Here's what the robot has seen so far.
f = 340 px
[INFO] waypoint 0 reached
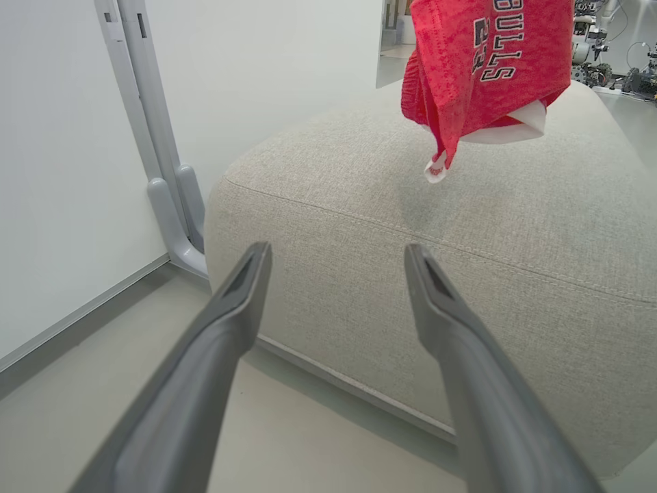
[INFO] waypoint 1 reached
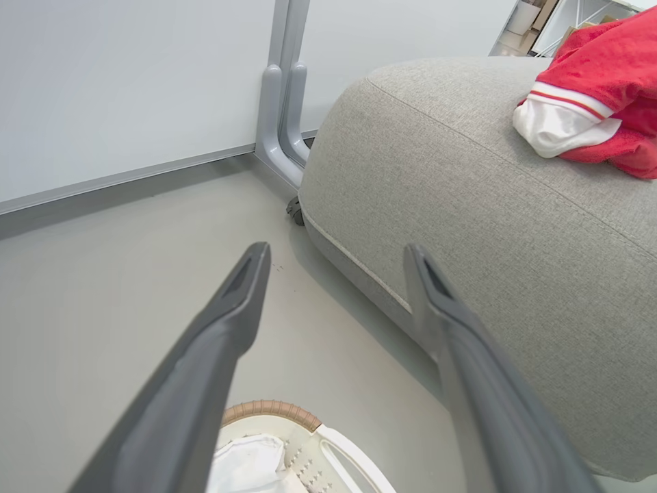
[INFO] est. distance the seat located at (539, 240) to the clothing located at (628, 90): 14.3 cm
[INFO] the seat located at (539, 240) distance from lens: 31.0 cm
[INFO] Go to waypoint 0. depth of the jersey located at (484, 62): 25.4 cm
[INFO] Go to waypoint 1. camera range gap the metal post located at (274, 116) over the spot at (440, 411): 17.7 cm
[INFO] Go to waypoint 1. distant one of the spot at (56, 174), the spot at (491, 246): the spot at (56, 174)
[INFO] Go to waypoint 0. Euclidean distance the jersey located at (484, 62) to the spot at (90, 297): 66.9 cm
